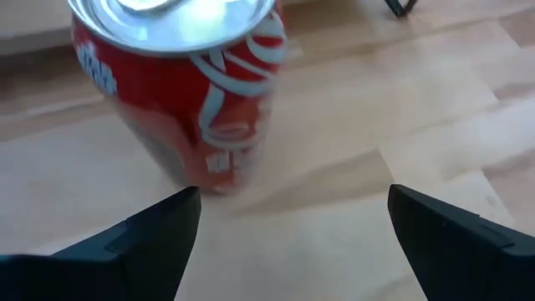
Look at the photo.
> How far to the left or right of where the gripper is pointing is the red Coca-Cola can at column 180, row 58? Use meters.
left: 0.035
